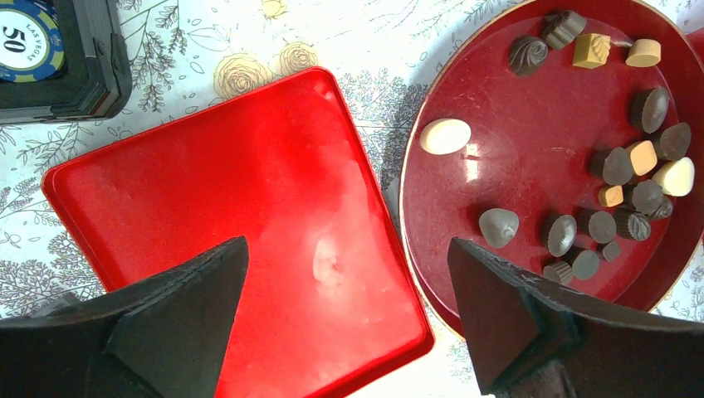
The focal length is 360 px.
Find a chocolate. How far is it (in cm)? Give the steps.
Position in the image: (529, 47)
Edges: (510, 51), (544, 61)
Size in the image = √((544 - 510)² + (61 - 51)²) = 35 px
True size ≈ 2.6 cm
Distance from the camera = focal length · true size / size in the image = 360 · 2.6 / 35 = 26.7 cm
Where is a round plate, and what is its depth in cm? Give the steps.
Position in the image: (549, 116)
Edges: (402, 227), (681, 33)
Size in the image = √((681 - 402)² + (227 - 33)²) = 340 px
True size ≈ 27.1 cm
Distance from the camera = focal length · true size / size in the image = 360 · 27.1 / 340 = 28.7 cm
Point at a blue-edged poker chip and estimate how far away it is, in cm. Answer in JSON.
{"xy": [30, 36], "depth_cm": 17.5}
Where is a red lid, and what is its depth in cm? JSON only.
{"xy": [252, 170], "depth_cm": 25.5}
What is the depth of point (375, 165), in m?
0.28
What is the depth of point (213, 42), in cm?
23.6
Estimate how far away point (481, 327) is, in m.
0.11
